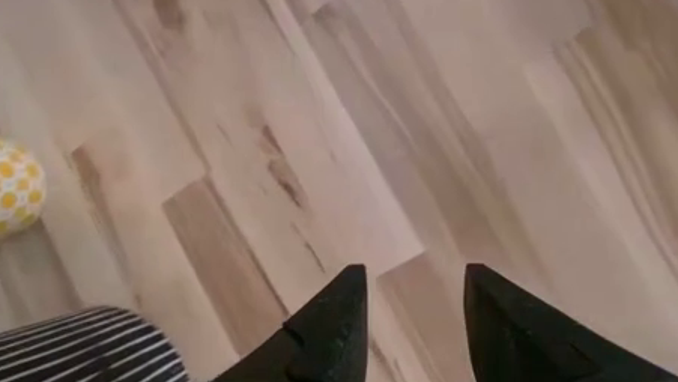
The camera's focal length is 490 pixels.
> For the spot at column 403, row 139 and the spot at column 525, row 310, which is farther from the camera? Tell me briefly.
Probably the spot at column 403, row 139.
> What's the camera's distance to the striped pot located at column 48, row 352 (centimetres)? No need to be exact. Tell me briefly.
Estimated at 25 centimetres.
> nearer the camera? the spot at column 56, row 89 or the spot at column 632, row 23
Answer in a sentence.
The spot at column 632, row 23 is closer to the camera.
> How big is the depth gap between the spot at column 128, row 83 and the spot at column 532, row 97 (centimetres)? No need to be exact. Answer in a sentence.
The spot at column 128, row 83 sits 8 centimetres further back.
